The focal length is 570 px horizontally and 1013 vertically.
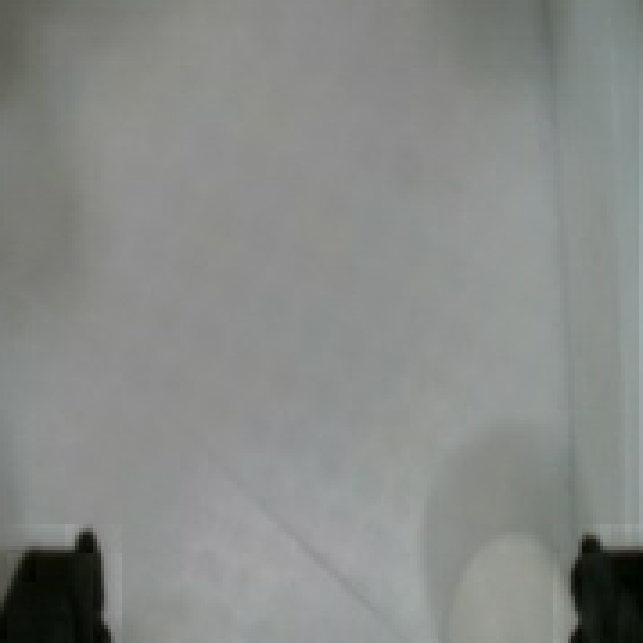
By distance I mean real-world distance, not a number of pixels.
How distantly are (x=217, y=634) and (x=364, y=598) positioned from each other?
40mm

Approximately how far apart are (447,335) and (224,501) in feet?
0.200

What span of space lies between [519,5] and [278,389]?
0.075m

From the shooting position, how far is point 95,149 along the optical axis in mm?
125

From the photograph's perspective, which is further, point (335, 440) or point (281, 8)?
point (335, 440)

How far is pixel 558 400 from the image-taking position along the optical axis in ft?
0.487

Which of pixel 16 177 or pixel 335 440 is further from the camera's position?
pixel 335 440

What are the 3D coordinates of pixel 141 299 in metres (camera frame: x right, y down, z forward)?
(-0.042, -0.003, 0.133)

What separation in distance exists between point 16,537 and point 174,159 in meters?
0.069

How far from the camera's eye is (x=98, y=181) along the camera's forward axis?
0.126 metres

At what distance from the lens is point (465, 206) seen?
0.136 meters

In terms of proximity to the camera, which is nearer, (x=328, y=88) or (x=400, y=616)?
(x=328, y=88)

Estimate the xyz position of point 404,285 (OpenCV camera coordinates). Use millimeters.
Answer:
(20, -5, 138)

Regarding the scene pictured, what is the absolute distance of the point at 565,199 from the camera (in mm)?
138

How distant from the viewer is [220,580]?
0.150 meters

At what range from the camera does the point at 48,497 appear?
140 mm

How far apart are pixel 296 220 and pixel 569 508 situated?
0.283 ft

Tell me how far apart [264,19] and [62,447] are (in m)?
0.076

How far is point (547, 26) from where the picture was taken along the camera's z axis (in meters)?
0.130

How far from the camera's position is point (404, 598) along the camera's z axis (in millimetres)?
156

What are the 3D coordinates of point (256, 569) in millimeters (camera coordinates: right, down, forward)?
(-17, 37, 150)
